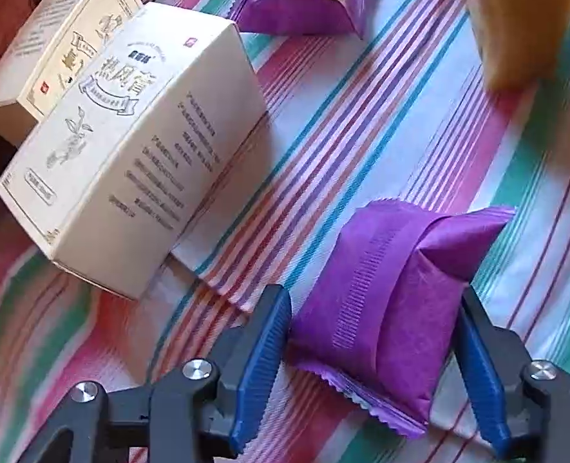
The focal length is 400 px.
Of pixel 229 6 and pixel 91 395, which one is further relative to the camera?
pixel 229 6

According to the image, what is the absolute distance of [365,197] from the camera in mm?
146

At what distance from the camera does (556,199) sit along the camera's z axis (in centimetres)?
12.1

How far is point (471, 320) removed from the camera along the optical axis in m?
0.094

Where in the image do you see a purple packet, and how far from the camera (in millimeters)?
[395, 304], 101 millimeters

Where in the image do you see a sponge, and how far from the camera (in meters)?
(524, 15), 0.102 meters

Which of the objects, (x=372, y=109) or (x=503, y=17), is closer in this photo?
(x=503, y=17)

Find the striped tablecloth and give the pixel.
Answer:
[377,138]

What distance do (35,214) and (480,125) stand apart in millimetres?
173

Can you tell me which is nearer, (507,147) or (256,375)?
(256,375)

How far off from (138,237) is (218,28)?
82 millimetres

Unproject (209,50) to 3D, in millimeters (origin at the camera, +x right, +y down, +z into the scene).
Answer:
(-29, -62, 127)

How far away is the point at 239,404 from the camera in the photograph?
79 millimetres

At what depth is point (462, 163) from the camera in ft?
0.451

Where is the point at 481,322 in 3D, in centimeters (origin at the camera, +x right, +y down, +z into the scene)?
(5.0, 2.5, 9.2)

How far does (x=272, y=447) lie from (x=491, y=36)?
175 mm

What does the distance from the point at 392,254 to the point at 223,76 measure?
0.088 metres

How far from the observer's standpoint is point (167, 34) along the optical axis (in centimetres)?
13.3

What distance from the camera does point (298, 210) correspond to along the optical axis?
0.501 ft

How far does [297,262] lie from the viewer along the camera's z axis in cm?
14.8
